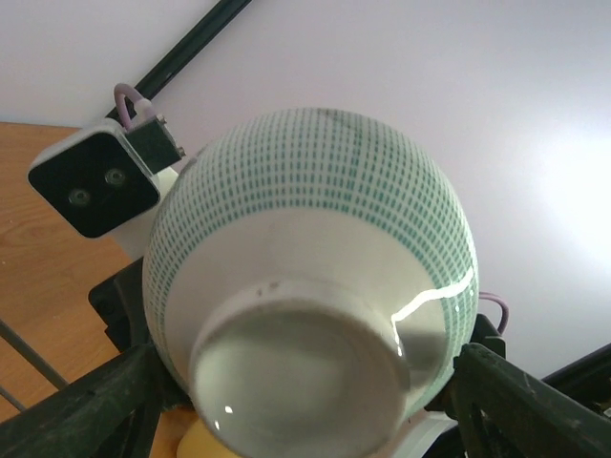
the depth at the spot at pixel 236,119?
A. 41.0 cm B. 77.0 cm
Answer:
B
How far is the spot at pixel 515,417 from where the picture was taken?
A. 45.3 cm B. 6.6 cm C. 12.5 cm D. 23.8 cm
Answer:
B
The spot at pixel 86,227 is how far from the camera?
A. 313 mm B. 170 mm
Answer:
B
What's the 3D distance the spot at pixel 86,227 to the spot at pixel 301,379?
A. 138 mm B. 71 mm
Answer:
A
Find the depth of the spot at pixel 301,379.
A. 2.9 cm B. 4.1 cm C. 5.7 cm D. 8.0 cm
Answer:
D
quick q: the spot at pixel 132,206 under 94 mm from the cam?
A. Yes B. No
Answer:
B
